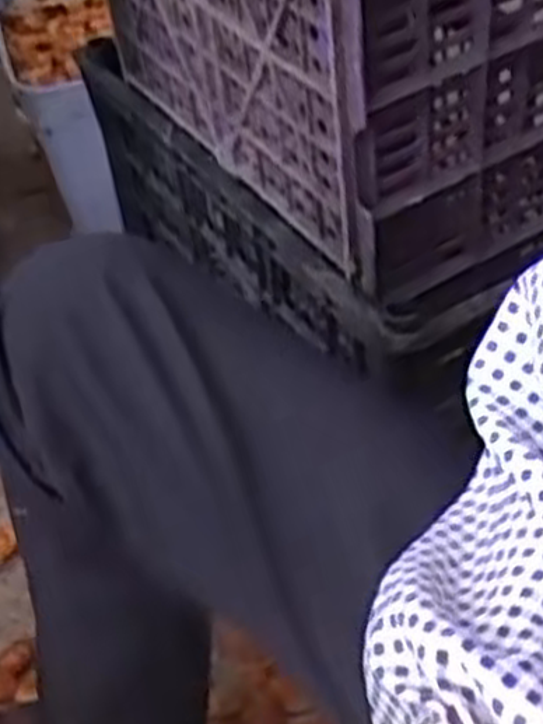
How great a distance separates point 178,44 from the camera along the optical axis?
0.81 m

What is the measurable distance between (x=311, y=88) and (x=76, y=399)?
10.26 inches

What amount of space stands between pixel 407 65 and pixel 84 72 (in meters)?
0.45

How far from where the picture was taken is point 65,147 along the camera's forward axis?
1091 mm

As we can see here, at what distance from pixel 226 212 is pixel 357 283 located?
183 mm

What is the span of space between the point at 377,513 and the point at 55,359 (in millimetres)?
191

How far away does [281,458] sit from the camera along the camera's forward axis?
564 mm

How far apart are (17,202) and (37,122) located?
257 mm

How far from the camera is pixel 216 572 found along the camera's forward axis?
0.55 metres

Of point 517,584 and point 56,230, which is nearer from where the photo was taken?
point 517,584

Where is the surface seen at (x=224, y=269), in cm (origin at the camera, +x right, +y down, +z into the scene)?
(-4.0, -8.1, 95.3)

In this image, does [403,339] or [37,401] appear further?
[403,339]

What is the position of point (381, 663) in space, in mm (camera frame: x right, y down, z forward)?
(34, 93, 337)

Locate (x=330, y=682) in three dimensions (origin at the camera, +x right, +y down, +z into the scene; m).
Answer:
(0.032, 0.168, 0.573)

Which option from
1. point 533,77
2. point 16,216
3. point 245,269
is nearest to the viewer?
point 533,77

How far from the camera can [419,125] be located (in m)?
0.68

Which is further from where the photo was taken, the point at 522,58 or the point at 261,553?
the point at 522,58

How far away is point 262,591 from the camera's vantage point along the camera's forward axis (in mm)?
558

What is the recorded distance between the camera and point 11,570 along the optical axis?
93.3 cm

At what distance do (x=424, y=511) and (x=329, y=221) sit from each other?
23.2 cm

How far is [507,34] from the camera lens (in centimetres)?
67.1

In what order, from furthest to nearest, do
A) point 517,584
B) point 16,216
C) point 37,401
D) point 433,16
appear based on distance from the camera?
point 16,216 > point 433,16 > point 37,401 > point 517,584

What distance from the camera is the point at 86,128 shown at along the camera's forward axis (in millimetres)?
1067
